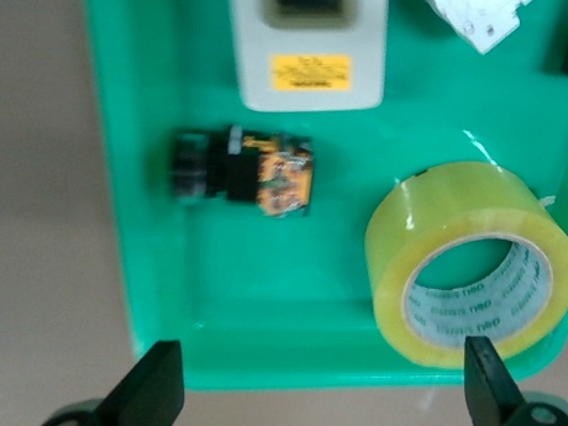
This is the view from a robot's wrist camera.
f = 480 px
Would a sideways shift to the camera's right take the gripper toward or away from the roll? toward
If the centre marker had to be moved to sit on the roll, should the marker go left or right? right
